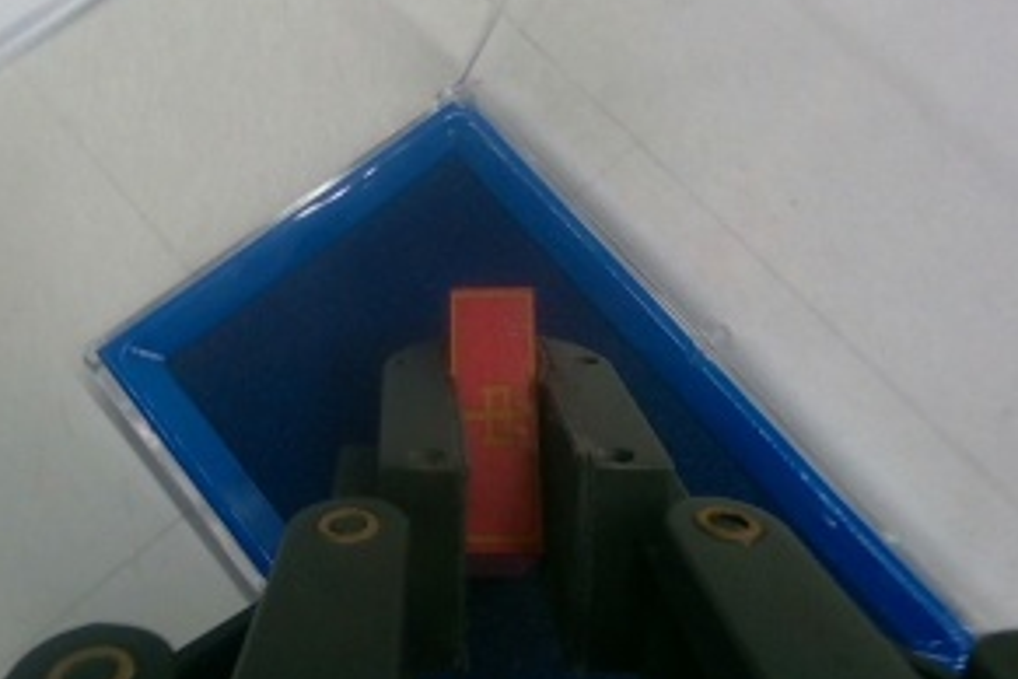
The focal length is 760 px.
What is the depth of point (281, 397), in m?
0.129
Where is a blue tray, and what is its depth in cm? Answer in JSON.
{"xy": [208, 418], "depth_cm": 12.7}
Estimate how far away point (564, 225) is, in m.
0.139
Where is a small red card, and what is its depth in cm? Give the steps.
Position in the image: (495, 425)
Endpoints: (491, 287), (498, 564)
Span in the image = √((498 − 491)² + (564 − 287)²) = 277 px
Physical span ≈ 3.7 cm
Distance from the camera = focal length × physical span / span in the image = 760 × 3.7 / 277 = 10.2 cm
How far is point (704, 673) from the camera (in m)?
0.064
